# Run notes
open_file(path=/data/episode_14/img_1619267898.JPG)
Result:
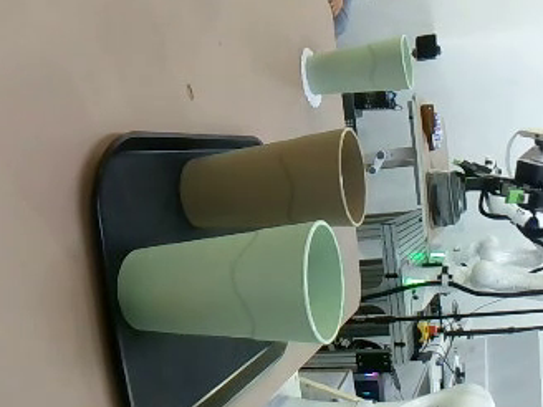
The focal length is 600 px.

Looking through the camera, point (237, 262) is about 39.8 centimetres away.
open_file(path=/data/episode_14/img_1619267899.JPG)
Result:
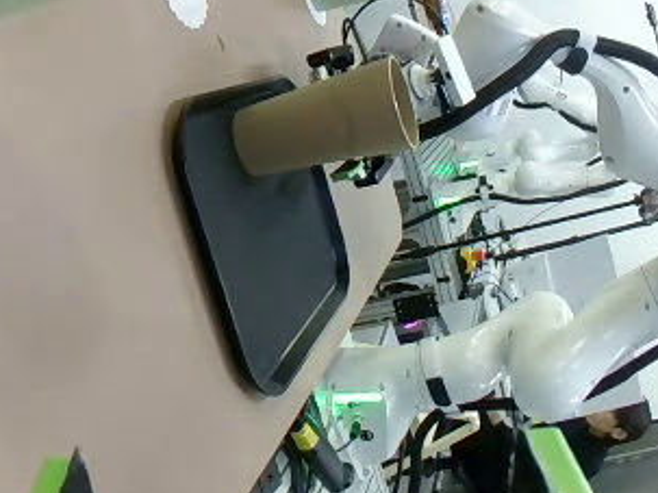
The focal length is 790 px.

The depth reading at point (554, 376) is 103.5 centimetres.
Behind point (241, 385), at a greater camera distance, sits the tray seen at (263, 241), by 12.1 centimetres.
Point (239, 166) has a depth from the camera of 75.2 centimetres.
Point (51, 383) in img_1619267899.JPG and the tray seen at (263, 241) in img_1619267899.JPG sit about 38.4 centimetres from each other.
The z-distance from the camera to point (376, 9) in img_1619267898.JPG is 338.1 centimetres.
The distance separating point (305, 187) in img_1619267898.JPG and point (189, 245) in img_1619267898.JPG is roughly 10.9 centimetres.
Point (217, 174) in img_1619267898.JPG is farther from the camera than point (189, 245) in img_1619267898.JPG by 8.5 centimetres.
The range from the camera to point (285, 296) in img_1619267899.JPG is 79.9 centimetres.
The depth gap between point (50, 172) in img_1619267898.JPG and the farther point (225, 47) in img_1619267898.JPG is 30.5 centimetres.
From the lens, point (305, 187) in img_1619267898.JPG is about 48.5 centimetres away.
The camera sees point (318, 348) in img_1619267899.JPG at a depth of 87.5 centimetres.
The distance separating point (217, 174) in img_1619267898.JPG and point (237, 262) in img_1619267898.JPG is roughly 14.0 centimetres.
